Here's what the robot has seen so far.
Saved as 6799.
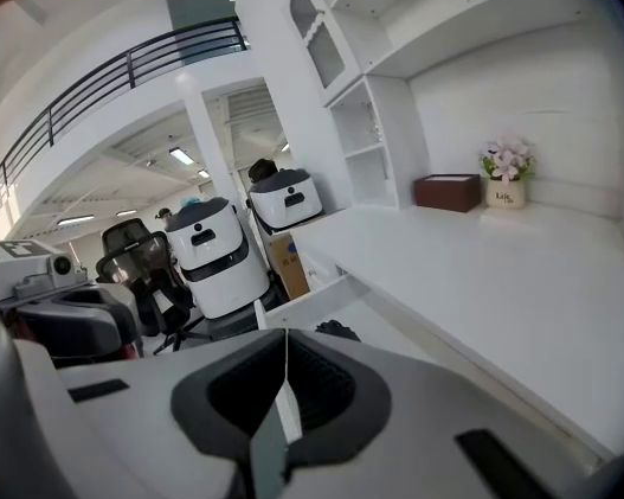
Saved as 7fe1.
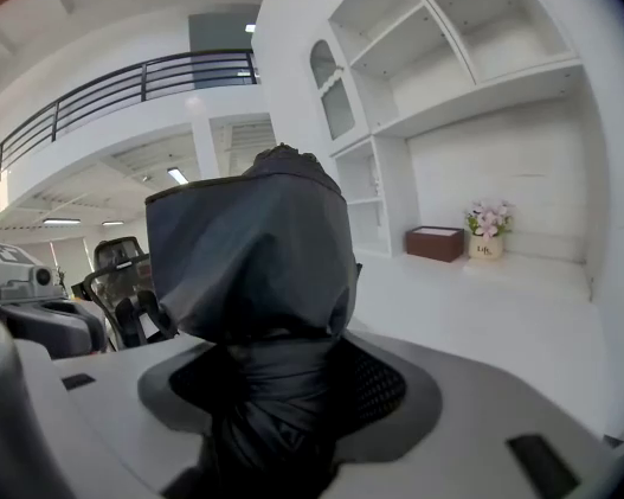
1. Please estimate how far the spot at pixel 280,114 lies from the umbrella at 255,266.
Roughly 2.26 m.
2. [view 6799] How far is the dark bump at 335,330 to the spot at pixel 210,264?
Roughly 1.10 m.
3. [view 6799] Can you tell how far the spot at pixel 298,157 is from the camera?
Roughly 1.85 m.
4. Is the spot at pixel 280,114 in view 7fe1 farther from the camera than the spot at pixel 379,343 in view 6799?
Yep.
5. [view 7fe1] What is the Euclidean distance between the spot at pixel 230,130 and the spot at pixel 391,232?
Roughly 2.98 m.
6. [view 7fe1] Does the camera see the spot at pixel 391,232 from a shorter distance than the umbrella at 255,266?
Nope.
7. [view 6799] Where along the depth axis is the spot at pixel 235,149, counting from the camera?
Roughly 3.64 m.
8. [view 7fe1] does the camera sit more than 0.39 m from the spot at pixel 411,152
Yep.
